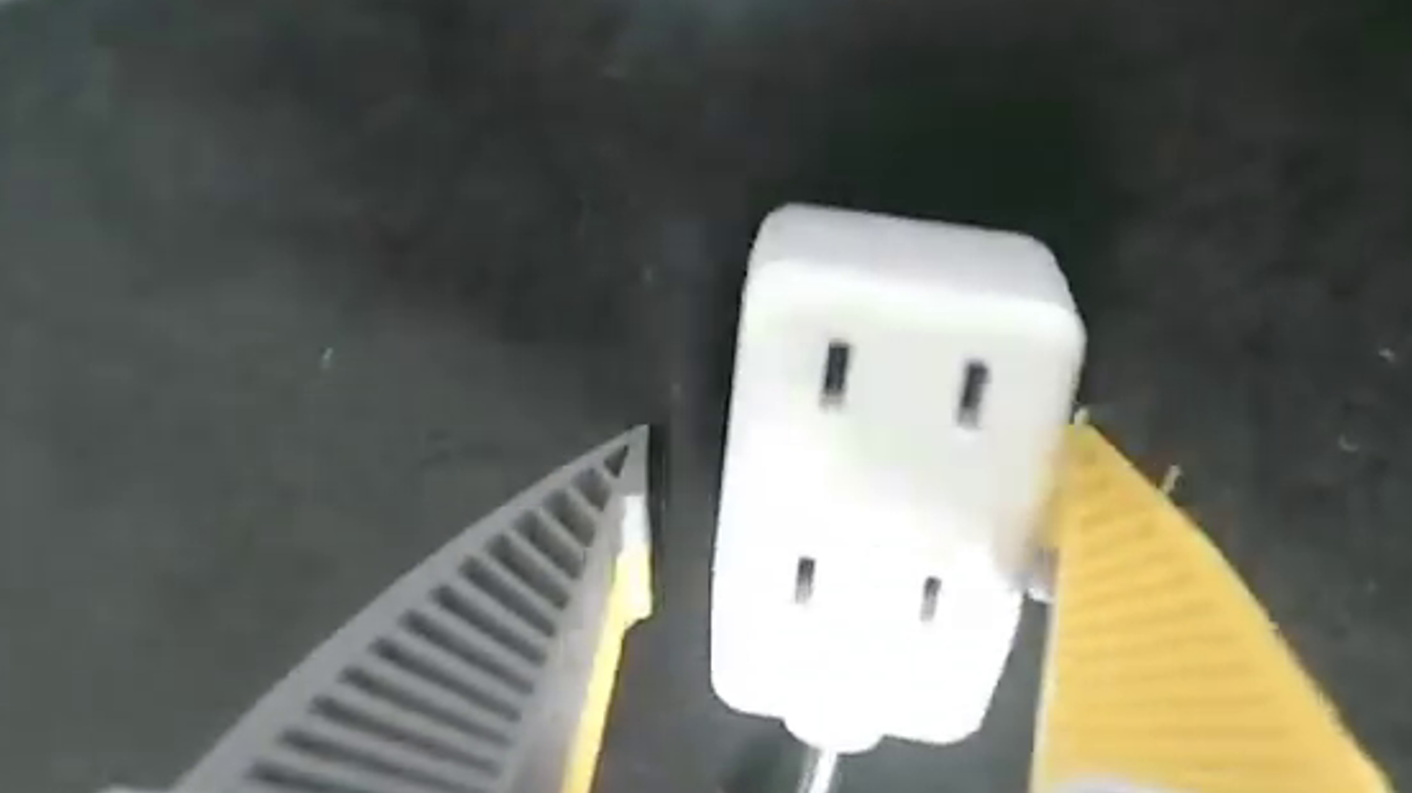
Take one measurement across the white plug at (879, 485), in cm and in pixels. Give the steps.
Real size ≈ 3.1 cm
Endpoints: (724, 465), (1038, 506)
Apparent size = √((1038 − 724)² + (506 − 465)²) = 317 px
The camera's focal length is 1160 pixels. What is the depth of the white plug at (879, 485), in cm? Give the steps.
Distance = focal length × real size / apparent size = 1160 × 3.1 / 317 = 11.3 cm
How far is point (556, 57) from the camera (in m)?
0.115
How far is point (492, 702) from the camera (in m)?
0.090
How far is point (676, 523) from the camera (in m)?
0.136
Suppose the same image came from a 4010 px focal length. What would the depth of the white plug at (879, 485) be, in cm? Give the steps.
Distance = focal length × real size / apparent size = 4010 × 3.1 / 317 = 39.2 cm
